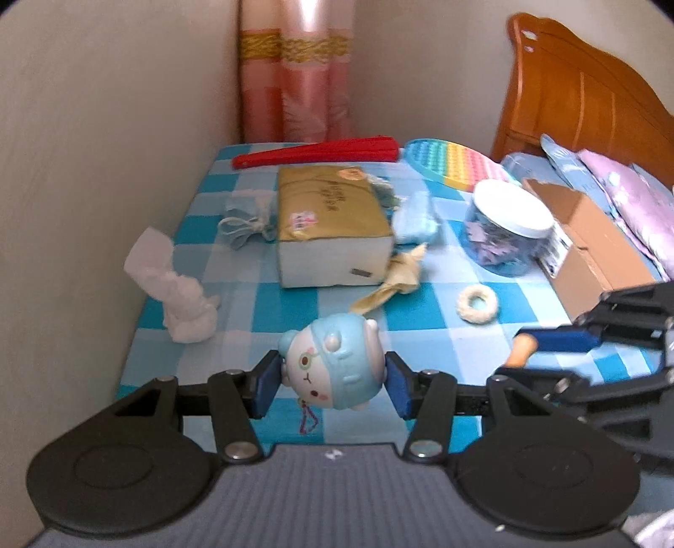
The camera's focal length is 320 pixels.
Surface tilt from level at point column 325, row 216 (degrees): 1
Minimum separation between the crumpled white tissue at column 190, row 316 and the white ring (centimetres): 20.1
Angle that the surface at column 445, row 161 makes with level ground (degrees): 1
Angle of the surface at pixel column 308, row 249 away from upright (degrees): 1
